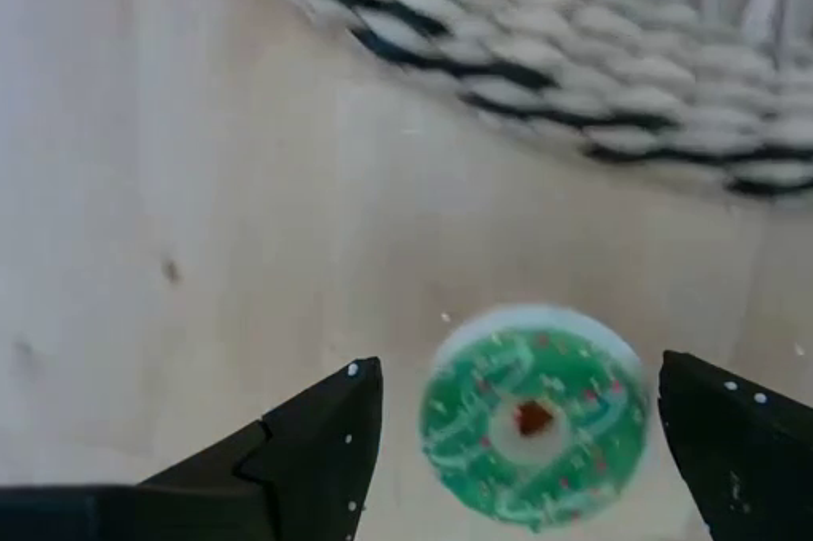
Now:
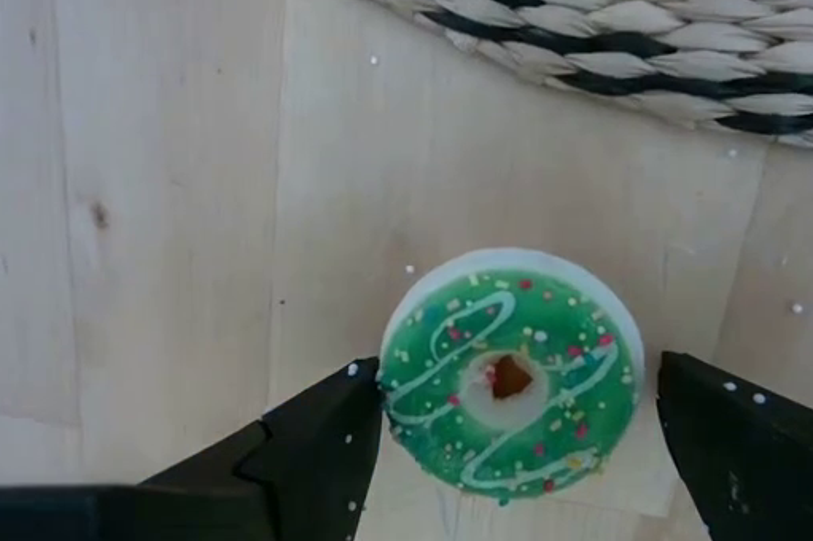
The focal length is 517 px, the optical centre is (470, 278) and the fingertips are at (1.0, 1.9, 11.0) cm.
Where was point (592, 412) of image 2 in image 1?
[609, 449]
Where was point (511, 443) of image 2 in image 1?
[539, 478]
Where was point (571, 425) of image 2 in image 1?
[591, 461]
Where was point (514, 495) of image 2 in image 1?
[544, 524]
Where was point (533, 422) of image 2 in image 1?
[557, 459]
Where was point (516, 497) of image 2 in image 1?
[546, 526]
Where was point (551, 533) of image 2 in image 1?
out of view
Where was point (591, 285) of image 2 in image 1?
[603, 337]
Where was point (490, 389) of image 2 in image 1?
[518, 429]
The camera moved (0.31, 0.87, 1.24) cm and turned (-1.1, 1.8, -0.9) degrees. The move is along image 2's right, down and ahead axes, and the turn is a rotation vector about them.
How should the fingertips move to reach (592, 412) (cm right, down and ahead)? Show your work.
Match in image 1: (609, 449)
Lens distortion: small
Corrected for the turn = (609, 449) rotated by (1.1, -1.8, 0.9) degrees = (588, 439)
Disparity in y = 439 - 412 = 27 px
Pixels from centre = 439 - 278 = 161 px
Depth = (focal length * move down - pixels from centre * move ahead) / disparity = (517 * 0.87 - 161 * 1.24) / 27 = (449.79 - 199.64) / 27 = 250.15 / 27 = 9.3 cm
Right of the camera = (x - centre x) * depth / focal length = (592 - 470) * 9.3 / 517 = 2.2 cm
Down from the camera = (y - centre y) * depth / focal length = (412 - 278) * 9.3 / 517 = 2.4 cm
From the fingertips = (right, down, depth) - fingertips = (2.2, 2.4, 9.3) - (1.0, 1.9, 11.0) = (1.2, 0.5, -1.7) cm
Is that point where the fingertips would close? yes
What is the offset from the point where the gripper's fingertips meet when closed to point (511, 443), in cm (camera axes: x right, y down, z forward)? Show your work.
Match in image 1: (539, 478)
Lens distortion: small
Corrected for the turn = (539, 478) rotated by (1.1, -1.8, 0.9) degrees = (519, 467)
Disparity in y = 467 - 443 = 24 px
Pixels from centre = 467 - 278 = 189 px
Depth = (focal length * move down - pixels from centre * move ahead) / disparity = (517 * 0.87 - 189 * 1.24) / 24 = (449.79 - 234.36) / 24 = 215.43 / 24 = 9.0 cm
Right of the camera = (x - centre x) * depth / focal length = (511 - 470) * 9.0 / 517 = 0.7 cm
Down from the camera = (y - centre y) * depth / focal length = (443 - 278) * 9.0 / 517 = 2.9 cm
From the fingertips = (right, down, depth) - fingertips = (0.7, 2.9, 9.0) - (1.0, 1.9, 11.0) = (-0.3, 1.0, -2.0) cm
Is that point where the fingertips would close? yes
